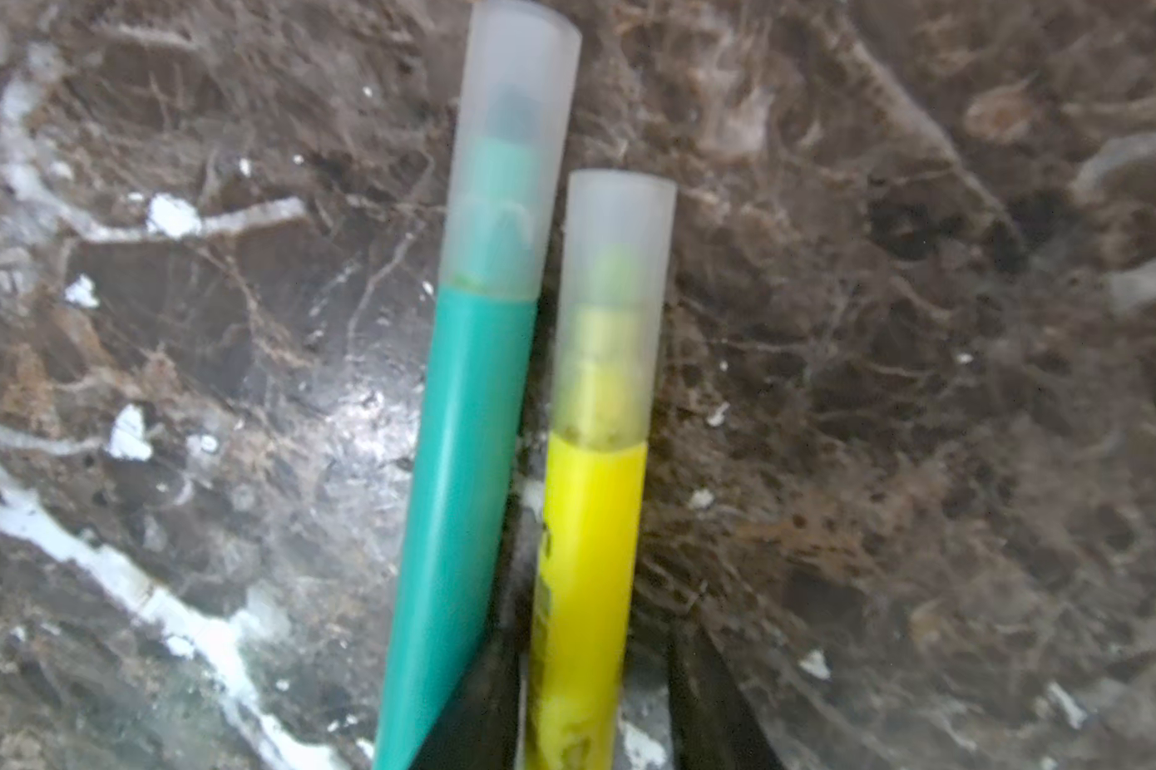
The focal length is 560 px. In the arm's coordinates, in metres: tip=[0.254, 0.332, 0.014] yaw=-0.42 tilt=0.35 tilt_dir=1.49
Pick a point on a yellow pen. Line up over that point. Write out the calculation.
Yellow pen: at (580, 573)
Where the gripper would land: (595, 659)
Offset right in the image ≈ -0.001 m
Offset up in the image ≈ 0.022 m
Image right, in the arm's axes = (cos(yaw), sin(yaw)) = (cos(-0.42), sin(-0.42)) = (0.913, -0.408)
Image up, in the arm's axes = (-sin(yaw), cos(yaw)) = (0.408, 0.913)
Move = offset right × image right + offset up × image up = -0.001 × (0.913, -0.408) + 0.022 × (0.408, 0.913) = (0.008, 0.020) m
New position = tip + move = (0.254, 0.332) + (0.008, 0.020) = (0.262, 0.352) m
Distance to move = √(0.008² + 0.020²) = 0.022 m
Already lined up (within 0.02 m)? 0.022 ≥ 0.02, so no
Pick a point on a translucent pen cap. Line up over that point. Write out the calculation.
Translucent pen cap: at (520, 70)
Where the gripper would land: (595, 659)
Offset right in the image ≈ -0.010 m
Offset up in the image ≈ 0.088 m
Image right, in the arm's axes = (cos(yaw), sin(yaw)) = (cos(-0.42), sin(-0.42)) = (0.913, -0.408)
Image up, in the arm's axes = (-sin(yaw), cos(yaw)) = (0.408, 0.913)
Move = offset right × image right + offset up × image up = -0.010 × (0.913, -0.408) + 0.088 × (0.408, 0.913) = (0.027, 0.084) m
New position = tip + move = (0.254, 0.332) + (0.027, 0.084) = (0.281, 0.416) m
Distance to move = √(0.027² + 0.084²) = 0.088 m
Already lined up (within 0.02 m)? 0.088 ≥ 0.02, so no
